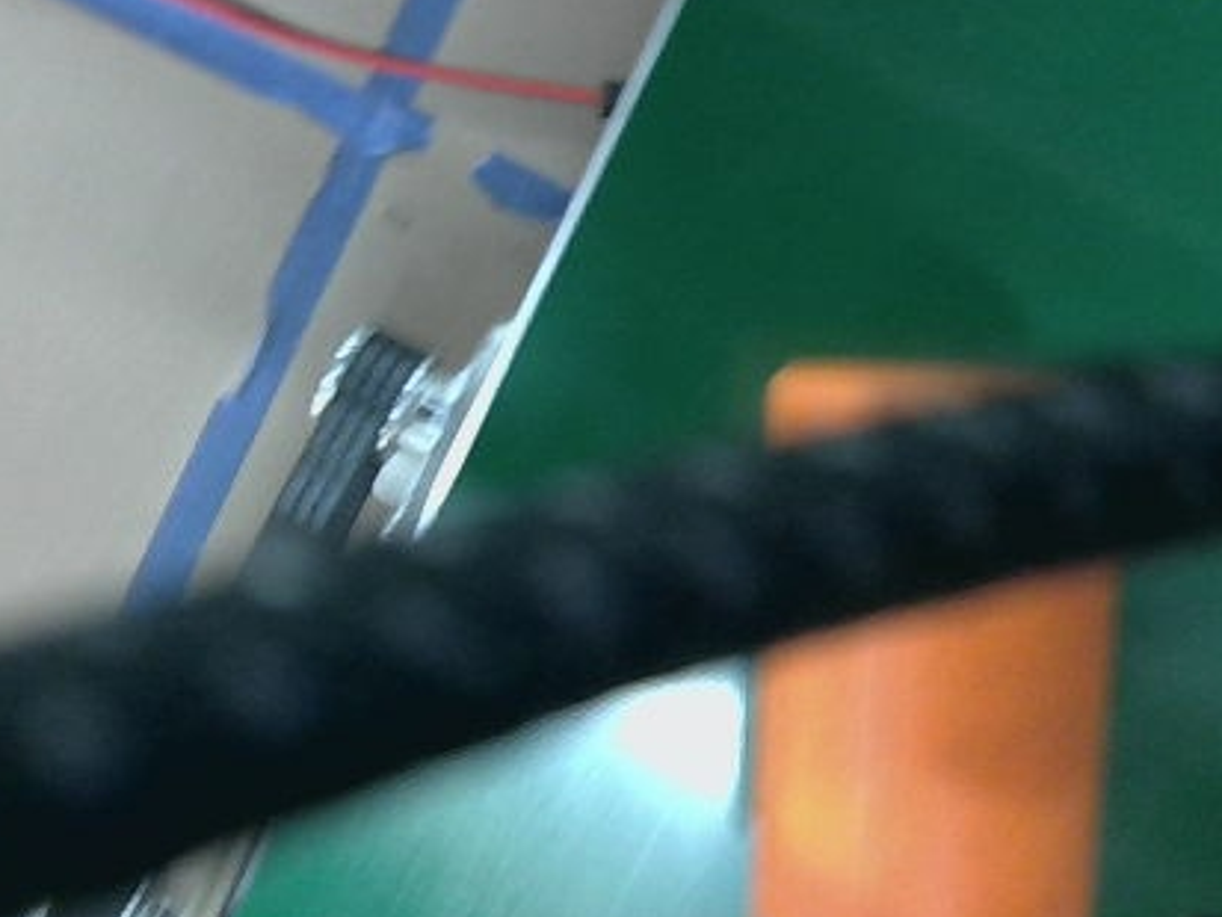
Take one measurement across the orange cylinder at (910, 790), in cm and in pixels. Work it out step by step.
Real span ≈ 4.7 cm
Edges: (753, 782), (1099, 801)
Apparent span = sqrt((1099 - 753)^2 + (801 - 782)^2) = 347 px
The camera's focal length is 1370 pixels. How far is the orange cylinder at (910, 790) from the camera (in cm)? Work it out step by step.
Depth = focal length * real span / apparent span = 1370 * 4.7 / 347 = 18.6 cm
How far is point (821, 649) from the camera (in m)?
0.184
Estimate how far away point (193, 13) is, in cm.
26.4
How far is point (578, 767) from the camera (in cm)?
21.0
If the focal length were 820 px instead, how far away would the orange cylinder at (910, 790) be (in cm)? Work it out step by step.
Depth = focal length * real span / apparent span = 820 * 4.7 / 347 = 11.1 cm
